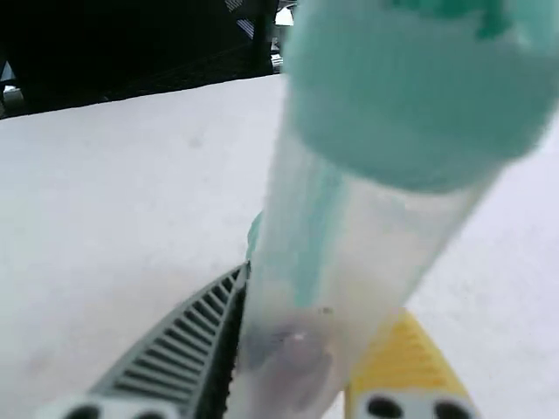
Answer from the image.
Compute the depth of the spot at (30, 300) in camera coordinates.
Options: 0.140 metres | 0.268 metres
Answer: 0.268 metres
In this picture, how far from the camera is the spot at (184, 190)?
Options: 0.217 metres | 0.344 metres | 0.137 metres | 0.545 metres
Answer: 0.344 metres
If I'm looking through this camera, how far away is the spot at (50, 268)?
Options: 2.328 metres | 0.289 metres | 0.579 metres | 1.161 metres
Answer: 0.289 metres
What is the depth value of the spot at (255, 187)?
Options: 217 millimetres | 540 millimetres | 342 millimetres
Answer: 342 millimetres
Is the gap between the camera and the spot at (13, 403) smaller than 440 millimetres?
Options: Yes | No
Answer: Yes
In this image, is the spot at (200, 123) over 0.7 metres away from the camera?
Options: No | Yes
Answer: No
